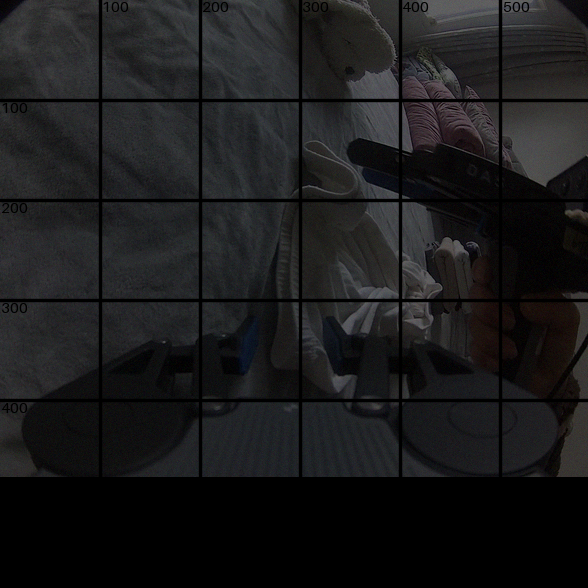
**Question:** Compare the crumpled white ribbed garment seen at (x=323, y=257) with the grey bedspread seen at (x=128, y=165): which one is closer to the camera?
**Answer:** the grey bedspread

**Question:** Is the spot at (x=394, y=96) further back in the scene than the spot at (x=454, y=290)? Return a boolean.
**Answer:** true

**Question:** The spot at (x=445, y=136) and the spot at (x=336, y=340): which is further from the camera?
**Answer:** the spot at (x=445, y=136)

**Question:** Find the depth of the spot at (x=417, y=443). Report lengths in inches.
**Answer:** about 1.7 inches

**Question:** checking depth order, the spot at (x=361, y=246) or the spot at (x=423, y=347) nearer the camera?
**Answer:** the spot at (x=423, y=347)

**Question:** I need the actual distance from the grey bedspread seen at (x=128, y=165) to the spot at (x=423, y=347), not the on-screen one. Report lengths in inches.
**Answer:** about 5.5 inches

